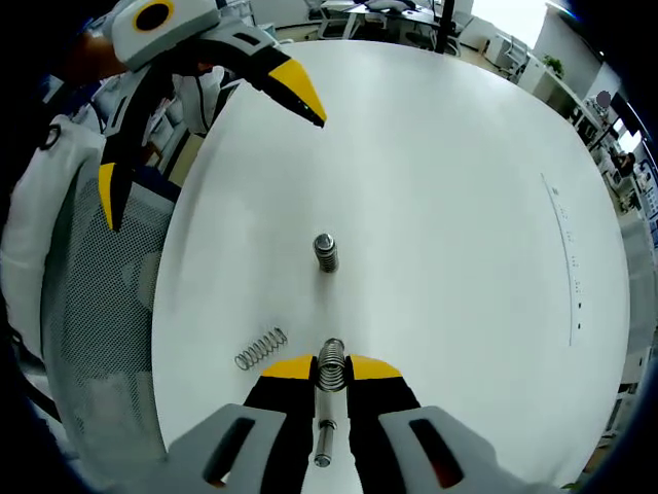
Q1. What's the length of the vector from the spot at pixel x=243, y=415 to the spring @ x=324, y=252? (Unit: cm) Roughly is fine.
A1. 11

Q2. Estimate the distance from the camera to the spring @ x=324, y=252. (Unit: cm) Roughly is fine.
A2. 14

Q3. Of the spot at pixel x=415, y=313 and the spot at pixel x=245, y=426, which has the smaller depth?
A3. spot at pixel x=245, y=426

Q4. Checking: how far is the spot at pixel x=488, y=271 from my camera right now? (Unit: cm) Roughly is fine.
A4. 19

Q5. What's the z-distance of the spot at pixel x=362, y=125 from the camera? (Unit: cm) Roughly is fine.
A5. 25

Q6. Where along the depth axis is the spot at pixel x=495, y=187, counting from the camera? (Unit: cm) Roughly is fine.
A6. 22

